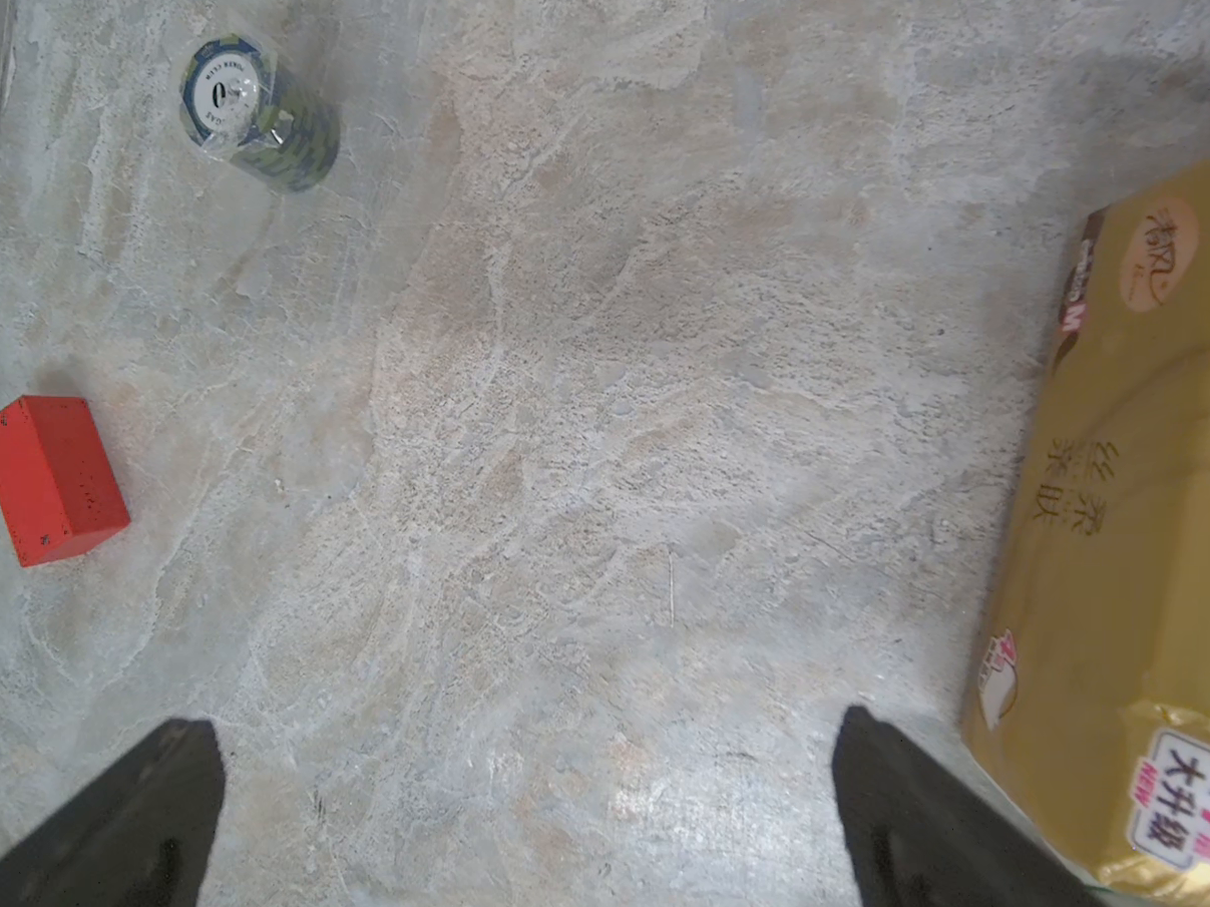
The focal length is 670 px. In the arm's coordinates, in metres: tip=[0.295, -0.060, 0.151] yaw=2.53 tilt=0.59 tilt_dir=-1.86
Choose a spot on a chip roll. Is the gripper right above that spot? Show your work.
Chip roll: at (255, 112)
Where the gripper would land: (617, 552)
Error right in the image ≈ -0.116 m
Error up in the image ≈ 0.141 m
Image right, in the arm's axes = (cos(yaw), sin(yaw)) = (cos(2.53), sin(2.53)) = (-0.819, 0.574)
Image up, in the arm's axes = (-sin(yaw), cos(yaw)) = (-0.574, -0.819)
Move = error right · image right + error up · image up = -0.116 · (-0.819, 0.574) + 0.141 · (-0.574, -0.819) = (0.014, -0.182) m
New position = tip + move = (0.295, -0.060) + (0.014, -0.182) = (0.309, -0.242) m
Distance to move = √(0.014² + (-0.182)²) = 0.183 m
Lined up (within 0.02 m)? 0.183 ≥ 0.02, so no
